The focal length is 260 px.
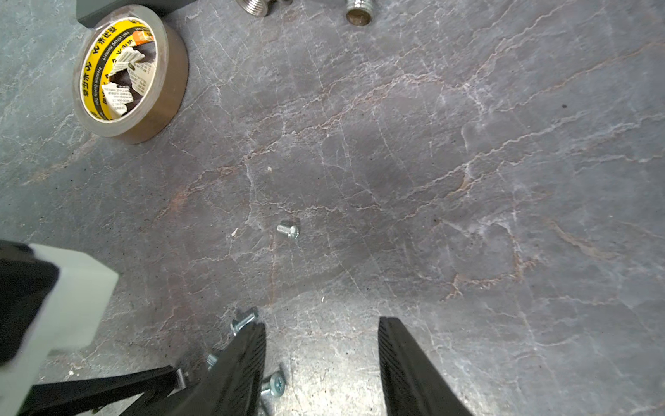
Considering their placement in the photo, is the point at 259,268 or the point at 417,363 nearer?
the point at 417,363

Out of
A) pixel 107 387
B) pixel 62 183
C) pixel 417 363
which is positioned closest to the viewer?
pixel 417 363

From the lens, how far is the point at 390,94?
0.161m

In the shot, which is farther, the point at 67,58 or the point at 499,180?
the point at 67,58

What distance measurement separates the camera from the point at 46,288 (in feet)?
0.293

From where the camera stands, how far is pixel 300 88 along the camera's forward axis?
0.577ft

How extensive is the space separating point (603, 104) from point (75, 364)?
15.16 inches

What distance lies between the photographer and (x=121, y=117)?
0.206m

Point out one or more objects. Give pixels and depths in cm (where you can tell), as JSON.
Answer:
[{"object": "brown tape roll", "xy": [128, 73]}, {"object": "lone screw", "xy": [287, 231], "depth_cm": 16.5}]

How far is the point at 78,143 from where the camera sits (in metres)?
0.224

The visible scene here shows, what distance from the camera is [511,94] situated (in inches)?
5.74

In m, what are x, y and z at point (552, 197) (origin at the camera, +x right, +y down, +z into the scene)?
(0.112, -0.005, 0.138)

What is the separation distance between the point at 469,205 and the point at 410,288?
0.054 metres

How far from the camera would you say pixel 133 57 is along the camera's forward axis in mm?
202

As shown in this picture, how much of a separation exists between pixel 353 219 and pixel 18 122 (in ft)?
1.169

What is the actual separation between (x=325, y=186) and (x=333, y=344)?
8.9 centimetres

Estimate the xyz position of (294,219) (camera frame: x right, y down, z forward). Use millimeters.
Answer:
(-25, 7, 170)

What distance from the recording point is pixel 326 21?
175 millimetres
